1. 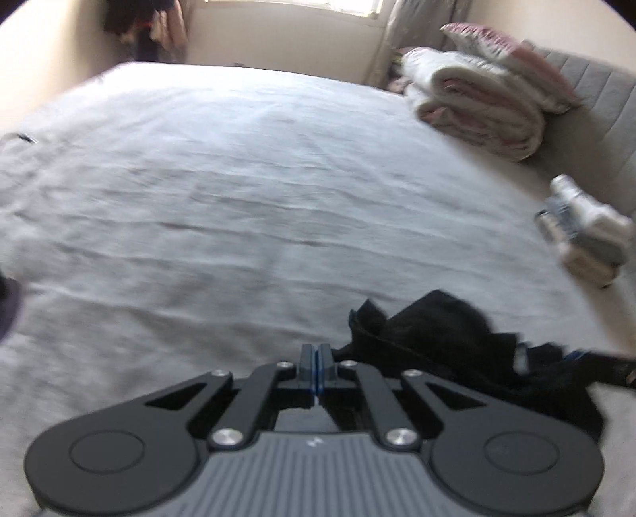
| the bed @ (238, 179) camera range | 366 mm |
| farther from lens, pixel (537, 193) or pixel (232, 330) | pixel (537, 193) |
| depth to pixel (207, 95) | 659 mm |
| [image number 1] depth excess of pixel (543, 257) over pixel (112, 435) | 356 mm |
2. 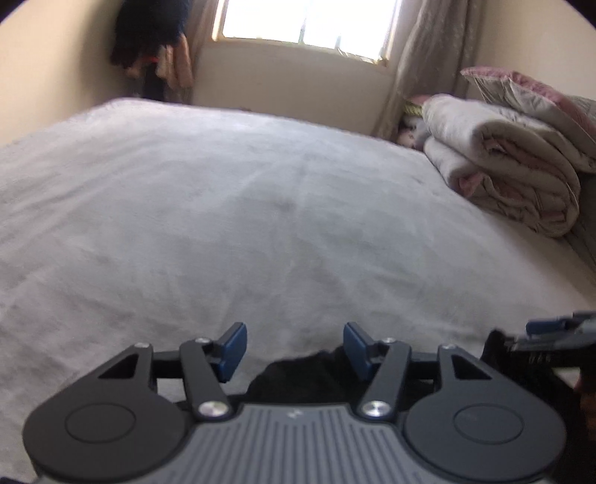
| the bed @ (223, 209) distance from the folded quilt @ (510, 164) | 730 mm |
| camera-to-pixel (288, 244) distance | 291 mm |
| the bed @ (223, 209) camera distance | 327 mm |
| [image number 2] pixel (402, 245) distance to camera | 337 mm |
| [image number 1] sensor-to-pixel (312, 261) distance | 286 mm |
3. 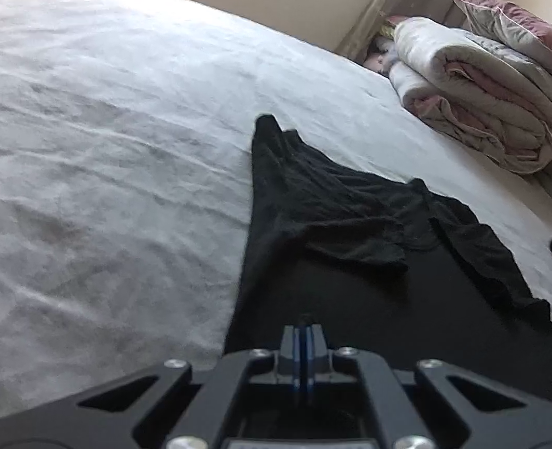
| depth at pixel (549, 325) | 316 mm |
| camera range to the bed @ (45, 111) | 281 mm |
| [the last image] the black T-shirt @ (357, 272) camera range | 267 mm |
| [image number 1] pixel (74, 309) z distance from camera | 189 mm |
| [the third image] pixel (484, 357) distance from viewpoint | 242 mm |
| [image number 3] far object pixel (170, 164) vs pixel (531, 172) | pixel (531, 172) |
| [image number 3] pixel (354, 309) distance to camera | 233 mm |
